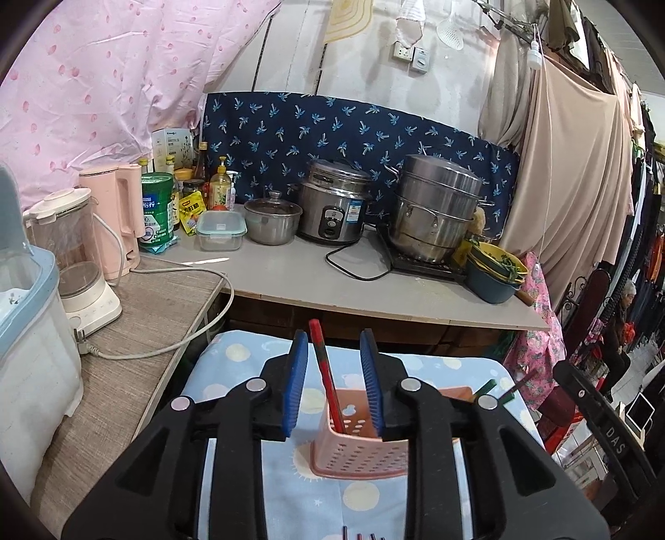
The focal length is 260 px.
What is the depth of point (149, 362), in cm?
28.8
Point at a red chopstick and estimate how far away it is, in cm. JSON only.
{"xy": [315, 327], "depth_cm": 20.5}
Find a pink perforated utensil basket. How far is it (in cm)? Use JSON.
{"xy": [354, 456], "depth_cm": 22.7}
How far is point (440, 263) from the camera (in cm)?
80.4
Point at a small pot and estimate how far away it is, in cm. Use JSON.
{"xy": [273, 218], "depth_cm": 73.1}
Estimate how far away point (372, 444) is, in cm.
20.7
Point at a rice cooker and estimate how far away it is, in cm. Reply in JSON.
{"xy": [336, 195], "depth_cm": 76.7}
